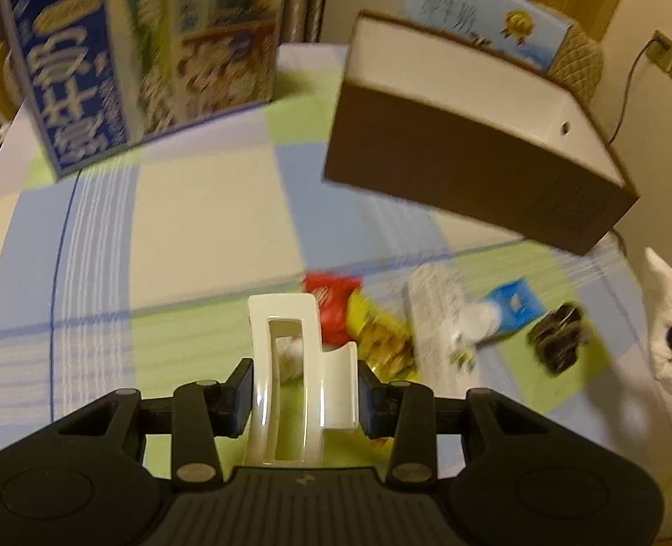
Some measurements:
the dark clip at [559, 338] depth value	27.2 centimetres
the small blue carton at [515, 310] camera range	30.9 centimetres
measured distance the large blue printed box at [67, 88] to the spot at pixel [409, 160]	32.9 centimetres
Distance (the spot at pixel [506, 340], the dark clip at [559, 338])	5.2 centimetres
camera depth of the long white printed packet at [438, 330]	26.1 centimetres
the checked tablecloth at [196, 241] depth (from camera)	30.2 centimetres
